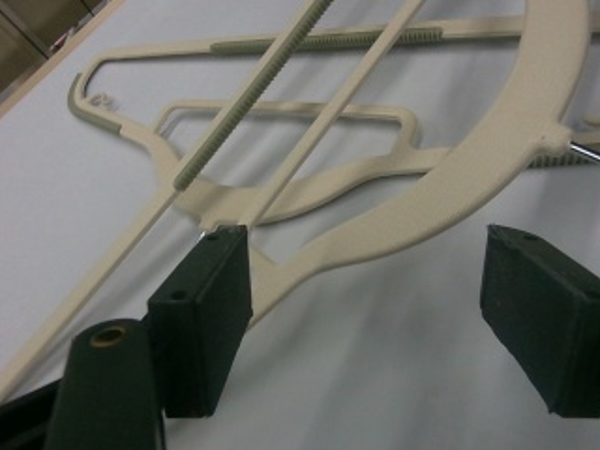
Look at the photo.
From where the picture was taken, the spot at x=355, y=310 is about 143 millimeters away.
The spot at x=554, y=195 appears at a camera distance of 135 millimeters.
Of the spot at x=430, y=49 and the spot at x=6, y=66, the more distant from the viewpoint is the spot at x=6, y=66.
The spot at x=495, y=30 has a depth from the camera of 181 millimeters.
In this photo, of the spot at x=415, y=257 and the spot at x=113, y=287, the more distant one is the spot at x=113, y=287.
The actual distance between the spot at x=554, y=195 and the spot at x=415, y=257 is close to 53 millimeters.
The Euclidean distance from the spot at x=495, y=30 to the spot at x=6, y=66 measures 1577 millimeters.
